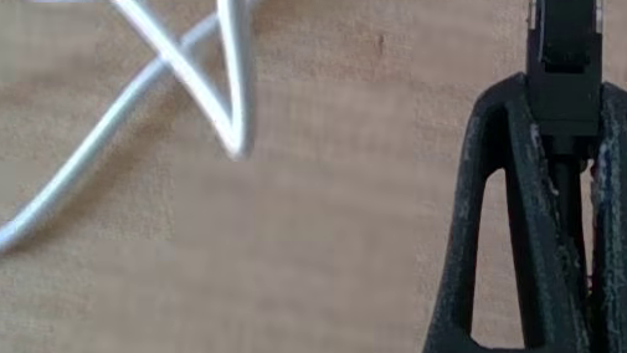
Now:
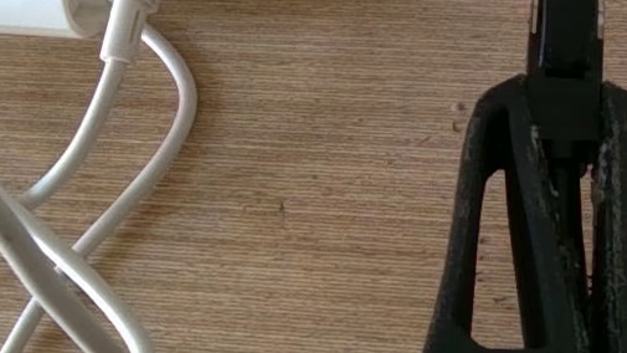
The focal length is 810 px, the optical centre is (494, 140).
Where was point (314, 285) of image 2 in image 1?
[404, 115]
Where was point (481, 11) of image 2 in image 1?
out of view
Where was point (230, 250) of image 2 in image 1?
[326, 73]
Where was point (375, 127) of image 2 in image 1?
out of view
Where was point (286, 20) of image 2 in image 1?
out of view
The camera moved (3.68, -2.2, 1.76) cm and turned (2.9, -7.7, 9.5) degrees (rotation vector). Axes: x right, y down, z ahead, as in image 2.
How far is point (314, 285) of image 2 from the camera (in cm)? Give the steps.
Same point in image 1: (404, 115)
Lens distortion: small
With the camera's turn undone = (404, 115) rotated by (-2.9, 7.7, -9.5) degrees = (513, 162)
Disparity in x = 513 - 314 = 199 px
Pixels from centre = 513 - 494 = 19 px
Depth = (focal length × move right - pixels from centre × move ahead) / disparity = (810 × 3.68 - 19 × 1.76) / 199 = (2980.8 - 33.44) / 199 = 2947.36 / 199 = 14.8 cm
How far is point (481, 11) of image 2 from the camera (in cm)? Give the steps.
Same point in image 1: out of view, so can't triangulate
Depth by eye ≈ 15.7 cm
